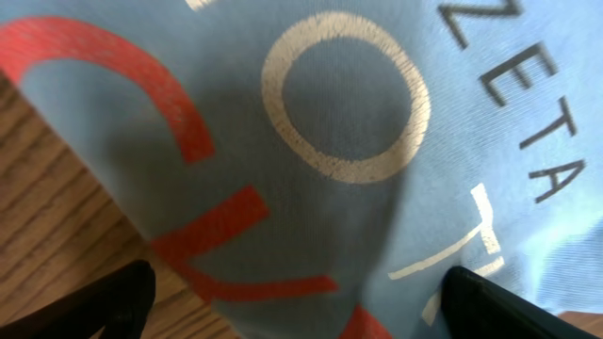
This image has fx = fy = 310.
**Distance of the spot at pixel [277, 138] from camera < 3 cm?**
no

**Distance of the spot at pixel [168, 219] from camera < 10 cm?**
yes

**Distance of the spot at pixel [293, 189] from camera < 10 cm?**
yes

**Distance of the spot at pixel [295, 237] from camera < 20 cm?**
yes

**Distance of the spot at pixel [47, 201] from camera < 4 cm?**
no

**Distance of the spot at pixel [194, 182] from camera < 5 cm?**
no

